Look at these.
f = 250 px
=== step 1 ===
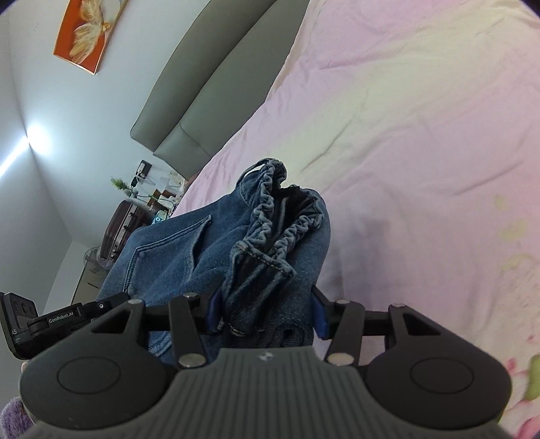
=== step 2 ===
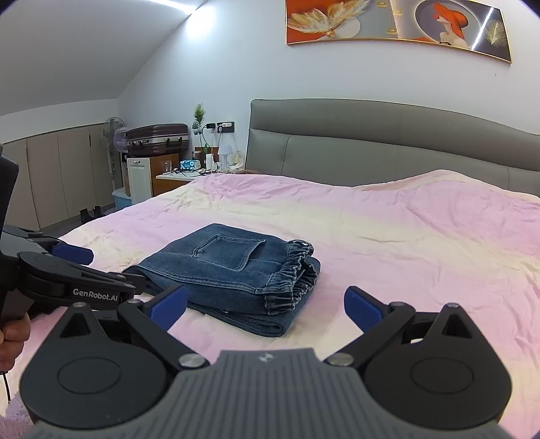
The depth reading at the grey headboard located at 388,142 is 1118 millimeters.
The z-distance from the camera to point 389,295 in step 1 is 231 millimeters.
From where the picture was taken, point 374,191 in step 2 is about 946 millimeters away.
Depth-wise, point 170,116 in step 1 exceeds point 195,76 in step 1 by 195 millimeters.
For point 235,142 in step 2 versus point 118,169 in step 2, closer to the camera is point 235,142 in step 2.
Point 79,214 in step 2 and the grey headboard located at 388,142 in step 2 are 3464 millimeters apart.
